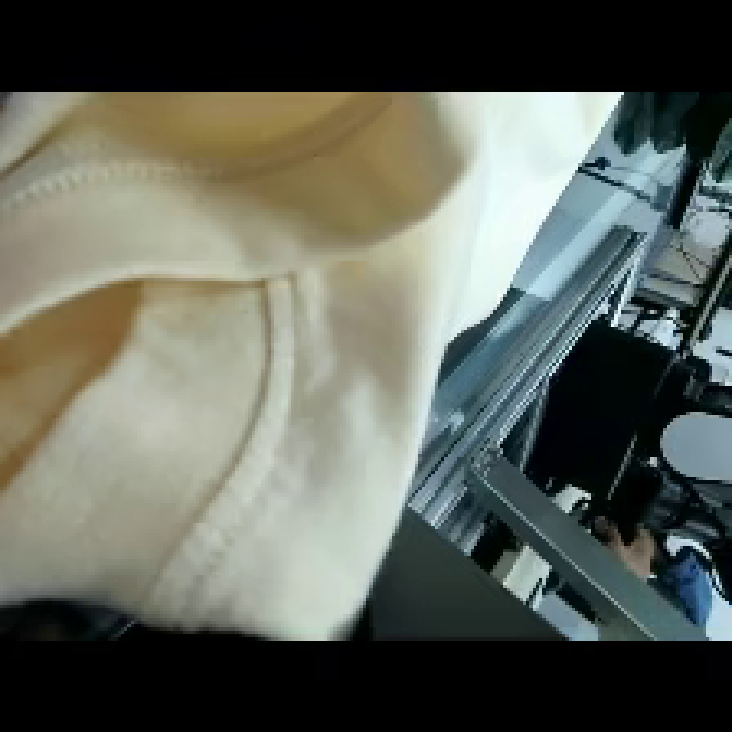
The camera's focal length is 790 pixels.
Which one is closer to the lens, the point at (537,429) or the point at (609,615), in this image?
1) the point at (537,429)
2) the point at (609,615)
2)

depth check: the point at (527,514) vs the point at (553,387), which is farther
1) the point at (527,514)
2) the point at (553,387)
2)

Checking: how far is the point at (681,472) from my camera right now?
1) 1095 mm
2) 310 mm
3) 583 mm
3)

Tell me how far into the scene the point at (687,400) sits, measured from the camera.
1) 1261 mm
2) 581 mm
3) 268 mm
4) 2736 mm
2)

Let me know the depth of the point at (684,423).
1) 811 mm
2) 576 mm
2)

